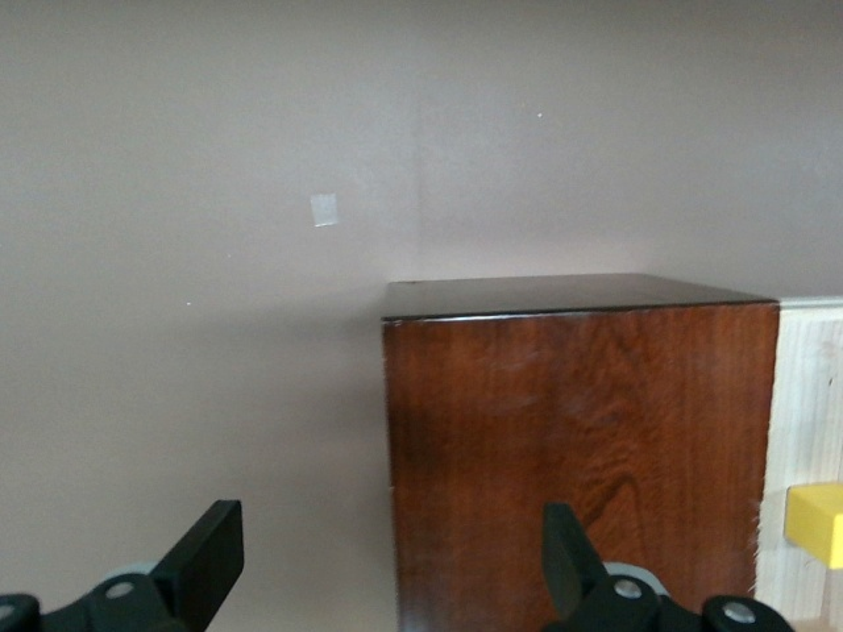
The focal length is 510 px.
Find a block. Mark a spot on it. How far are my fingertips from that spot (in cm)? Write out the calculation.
Where the fingertips would meet: at (393, 514), depth ≈ 16.4 cm
Block: at (817, 522), depth ≈ 43.2 cm
Ahead = object depth − fingertip depth = 43.2 − 16.4 = 26.8 cm
Right of the fingertips ≈ 34.5 cm
Down from the fingertips ≈ 10.9 cm
Straight-line distance = √(ahead² + right² + down²) = √(26.8² + 34.5² + 10.9²) = 45.0 cm
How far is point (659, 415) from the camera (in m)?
0.33
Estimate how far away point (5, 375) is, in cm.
51.2
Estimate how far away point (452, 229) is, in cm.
51.0
